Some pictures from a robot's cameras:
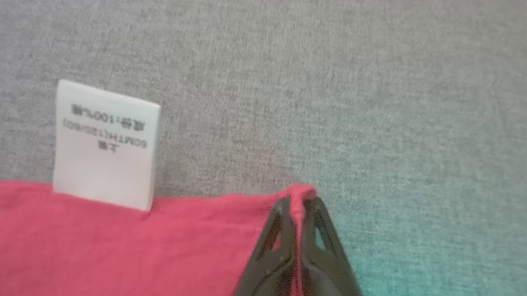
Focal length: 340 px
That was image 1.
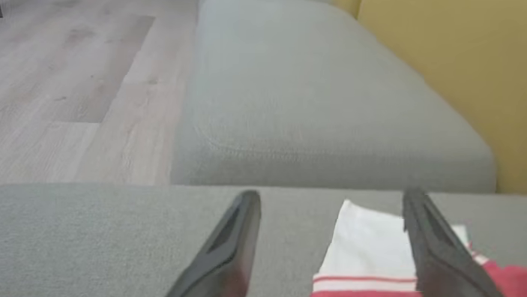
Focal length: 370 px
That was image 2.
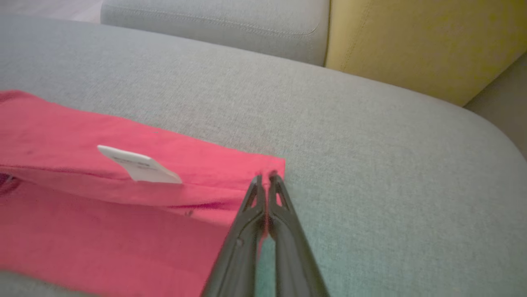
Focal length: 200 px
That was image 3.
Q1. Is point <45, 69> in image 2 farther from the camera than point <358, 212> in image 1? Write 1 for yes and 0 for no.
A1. 1

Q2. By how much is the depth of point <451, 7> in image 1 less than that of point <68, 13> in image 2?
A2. 189.7 cm.

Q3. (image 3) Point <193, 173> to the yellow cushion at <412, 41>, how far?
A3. 40.9 cm.

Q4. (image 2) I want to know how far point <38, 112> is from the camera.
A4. 120.4 cm.

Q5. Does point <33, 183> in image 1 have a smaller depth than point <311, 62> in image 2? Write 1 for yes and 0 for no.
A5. 1

